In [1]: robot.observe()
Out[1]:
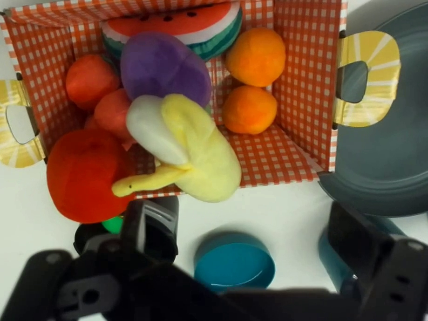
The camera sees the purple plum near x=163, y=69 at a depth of 26.0 cm.
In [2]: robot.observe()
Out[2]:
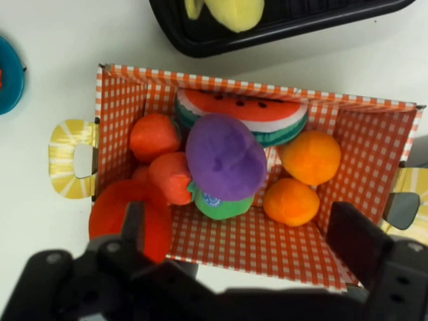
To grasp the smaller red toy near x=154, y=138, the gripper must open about 5.0 cm.
